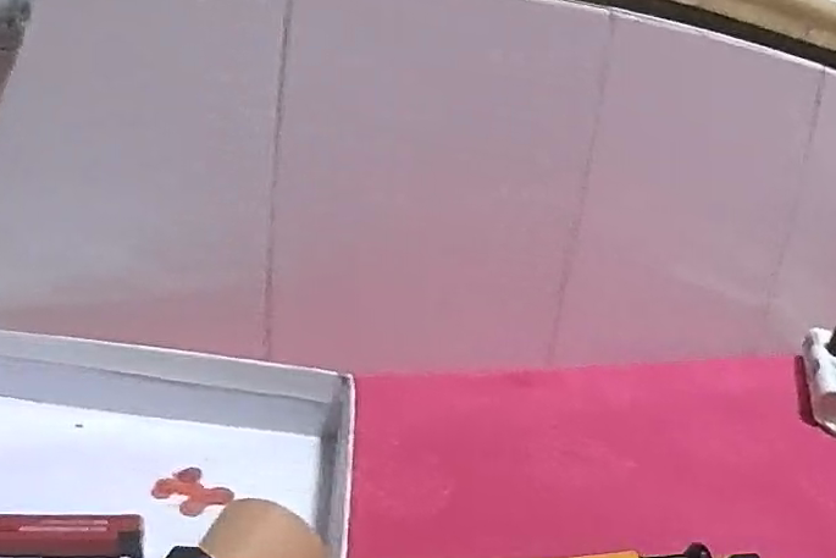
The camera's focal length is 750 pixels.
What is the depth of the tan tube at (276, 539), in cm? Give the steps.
Physical span ≈ 4.7 cm
Edge pixels: (201, 539), (324, 539)
Apparent span = 324 - 201 = 123 px
Depth = focal length × physical span / apparent span = 750 × 4.7 / 123 = 28.7 cm
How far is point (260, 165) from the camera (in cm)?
39.8
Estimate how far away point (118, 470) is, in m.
0.355
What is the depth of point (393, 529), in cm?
35.8
